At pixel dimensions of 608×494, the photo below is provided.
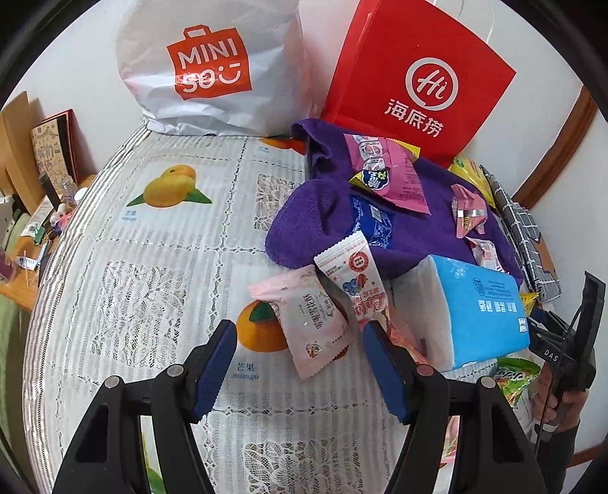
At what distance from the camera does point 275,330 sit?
15.7 cm

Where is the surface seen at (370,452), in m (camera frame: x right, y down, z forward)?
(0.050, 0.134, 0.121)

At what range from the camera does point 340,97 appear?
0.250 meters

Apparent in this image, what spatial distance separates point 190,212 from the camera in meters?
0.190

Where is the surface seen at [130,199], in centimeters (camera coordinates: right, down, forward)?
(-16.8, -6.4, 18.0)

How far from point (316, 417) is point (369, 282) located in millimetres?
98

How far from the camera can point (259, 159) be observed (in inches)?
9.71

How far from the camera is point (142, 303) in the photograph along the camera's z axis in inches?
5.48

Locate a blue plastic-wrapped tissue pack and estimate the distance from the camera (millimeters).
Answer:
[478, 308], 135 millimeters

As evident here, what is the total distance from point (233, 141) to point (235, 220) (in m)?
0.136

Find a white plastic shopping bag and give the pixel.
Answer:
(205,68)

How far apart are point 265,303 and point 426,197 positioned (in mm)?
281

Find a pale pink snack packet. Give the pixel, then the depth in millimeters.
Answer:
(312, 326), 148 millimeters

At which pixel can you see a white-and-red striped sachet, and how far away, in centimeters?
(353, 274), 15.5 centimeters

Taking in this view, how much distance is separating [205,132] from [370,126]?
0.230 m

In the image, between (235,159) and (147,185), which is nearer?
(147,185)

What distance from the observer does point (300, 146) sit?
0.941 feet

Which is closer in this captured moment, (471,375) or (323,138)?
(471,375)

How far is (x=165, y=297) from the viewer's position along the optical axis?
5.78 inches

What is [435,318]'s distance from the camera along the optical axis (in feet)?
0.459

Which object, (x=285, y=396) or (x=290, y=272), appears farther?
(x=290, y=272)
